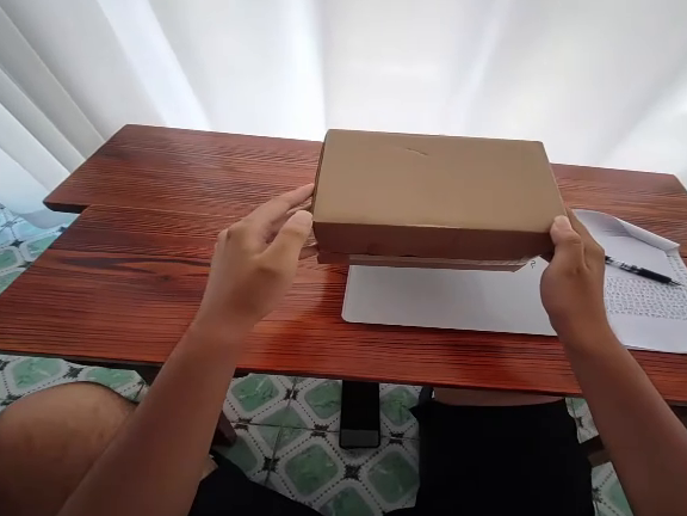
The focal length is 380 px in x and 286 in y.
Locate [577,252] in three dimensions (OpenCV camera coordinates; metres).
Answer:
(0.176, -0.005, 0.268)

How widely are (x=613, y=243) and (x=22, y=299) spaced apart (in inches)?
28.35

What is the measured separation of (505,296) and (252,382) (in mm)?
651

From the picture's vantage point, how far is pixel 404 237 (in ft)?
1.031

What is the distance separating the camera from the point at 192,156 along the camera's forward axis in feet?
1.848

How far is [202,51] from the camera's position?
0.556m

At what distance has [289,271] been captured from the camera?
24.7 centimetres

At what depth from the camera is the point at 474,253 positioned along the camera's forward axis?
0.324 m

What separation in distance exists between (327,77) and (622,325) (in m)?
0.595

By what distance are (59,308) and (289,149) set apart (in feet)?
1.173

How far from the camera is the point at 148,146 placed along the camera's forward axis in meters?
0.603

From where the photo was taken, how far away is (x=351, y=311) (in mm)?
414

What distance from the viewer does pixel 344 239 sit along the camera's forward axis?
32.3 centimetres

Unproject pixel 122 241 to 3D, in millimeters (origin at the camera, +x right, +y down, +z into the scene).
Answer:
(-260, -27, 475)

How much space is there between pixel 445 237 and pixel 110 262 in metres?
0.385

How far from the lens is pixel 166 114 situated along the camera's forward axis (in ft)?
2.320

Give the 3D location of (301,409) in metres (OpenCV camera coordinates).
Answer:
(-0.084, 0.412, 0.827)
